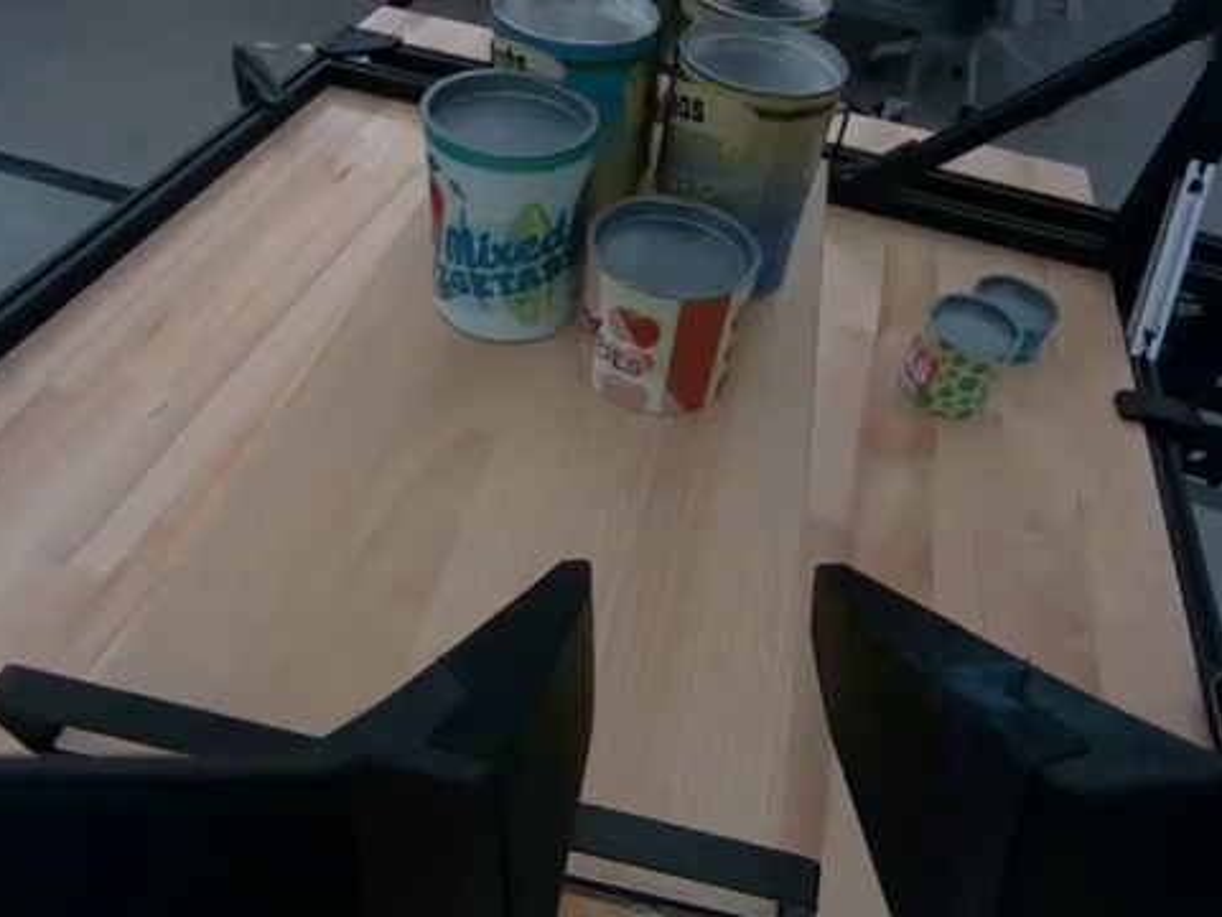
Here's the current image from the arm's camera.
Grasp planning: width of the green-dotted can at [968, 342]? A rough figure will do.

0.06 meters

Please, the length of the green-dotted can at [968, 342]? A rough figure will do.

0.08 meters

Where along the depth axis is the green-dotted can at [968, 342], counting from the camera? A rough figure will do.

0.53 meters

